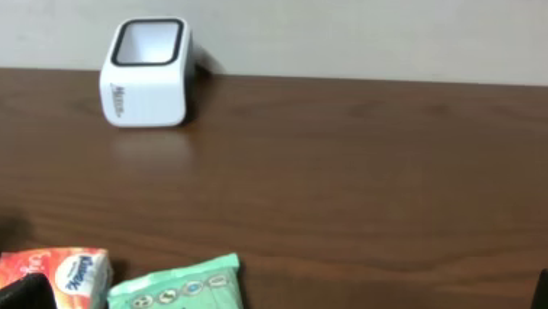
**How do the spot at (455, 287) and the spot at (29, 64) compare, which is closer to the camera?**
the spot at (455, 287)

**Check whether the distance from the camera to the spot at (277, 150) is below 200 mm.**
no

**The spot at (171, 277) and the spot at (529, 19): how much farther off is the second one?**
226 mm

